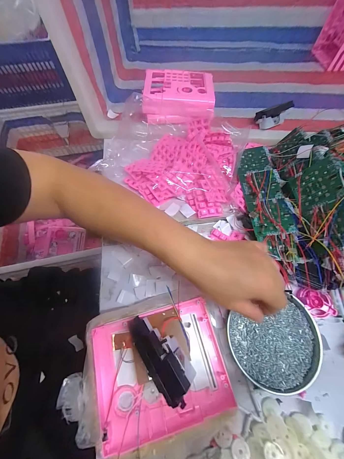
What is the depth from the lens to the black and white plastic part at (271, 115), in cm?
43.8
